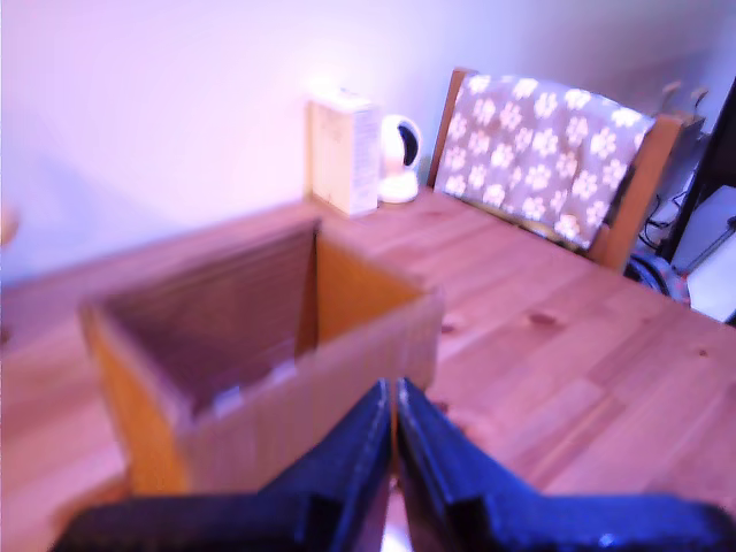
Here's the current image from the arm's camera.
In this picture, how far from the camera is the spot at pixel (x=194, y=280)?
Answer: Approx. 11.4in.
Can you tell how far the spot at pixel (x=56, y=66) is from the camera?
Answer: Approx. 19.6in.
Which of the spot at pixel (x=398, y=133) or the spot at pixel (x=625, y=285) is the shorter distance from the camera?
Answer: The spot at pixel (x=625, y=285).
